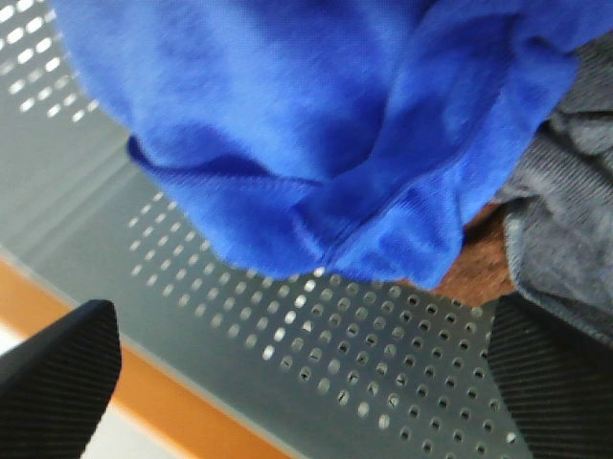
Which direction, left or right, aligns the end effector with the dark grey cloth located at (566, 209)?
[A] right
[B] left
[A]
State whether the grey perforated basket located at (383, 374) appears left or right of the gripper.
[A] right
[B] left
[A]
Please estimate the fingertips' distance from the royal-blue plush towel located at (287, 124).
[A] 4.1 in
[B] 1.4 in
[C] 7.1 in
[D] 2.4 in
[A]
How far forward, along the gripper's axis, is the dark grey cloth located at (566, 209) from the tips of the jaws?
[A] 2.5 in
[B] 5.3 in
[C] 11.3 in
[A]
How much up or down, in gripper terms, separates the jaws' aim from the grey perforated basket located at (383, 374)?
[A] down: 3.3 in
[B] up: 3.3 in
[A]
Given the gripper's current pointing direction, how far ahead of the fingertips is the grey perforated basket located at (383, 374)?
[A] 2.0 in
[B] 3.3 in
[B]
